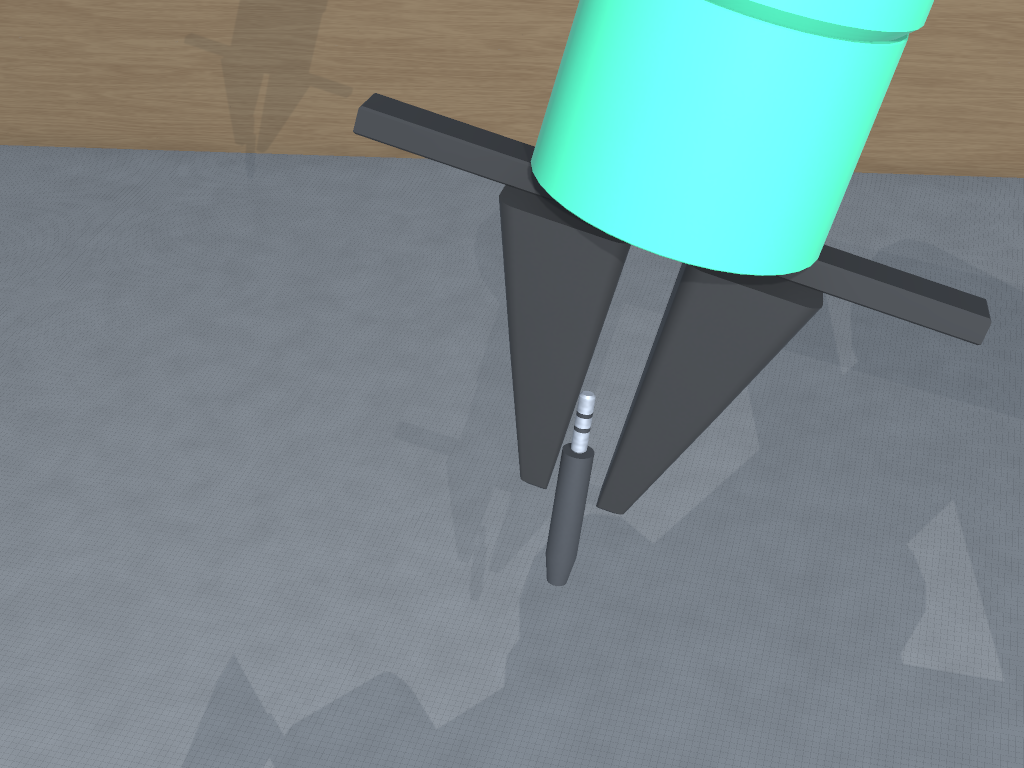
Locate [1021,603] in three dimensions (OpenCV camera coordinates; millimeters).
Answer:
(681, 293, 2078)

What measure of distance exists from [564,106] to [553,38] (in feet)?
9.18

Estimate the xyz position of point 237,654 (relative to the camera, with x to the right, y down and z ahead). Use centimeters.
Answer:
(-35.8, 35.3, 202.7)

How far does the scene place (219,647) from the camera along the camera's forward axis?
2038 millimetres

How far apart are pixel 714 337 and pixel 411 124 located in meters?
0.07

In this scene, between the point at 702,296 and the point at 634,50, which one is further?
the point at 702,296

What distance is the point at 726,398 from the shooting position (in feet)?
1.02

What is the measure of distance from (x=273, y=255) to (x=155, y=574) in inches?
34.68

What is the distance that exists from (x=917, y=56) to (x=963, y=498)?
41.70 inches

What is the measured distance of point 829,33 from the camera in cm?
26.3

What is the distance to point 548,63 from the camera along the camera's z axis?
3.05 metres

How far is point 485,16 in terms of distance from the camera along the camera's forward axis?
9.862 ft

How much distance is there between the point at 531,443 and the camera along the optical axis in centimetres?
32.9

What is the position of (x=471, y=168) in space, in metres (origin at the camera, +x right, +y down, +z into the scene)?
(-0.008, -0.043, 0.307)

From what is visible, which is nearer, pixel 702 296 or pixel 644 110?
pixel 644 110

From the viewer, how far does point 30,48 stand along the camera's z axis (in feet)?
10.33

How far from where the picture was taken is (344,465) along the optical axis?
92.66 inches

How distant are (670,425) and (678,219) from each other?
0.06m

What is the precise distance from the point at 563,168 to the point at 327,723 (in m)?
1.72

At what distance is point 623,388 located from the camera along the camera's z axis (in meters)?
2.51
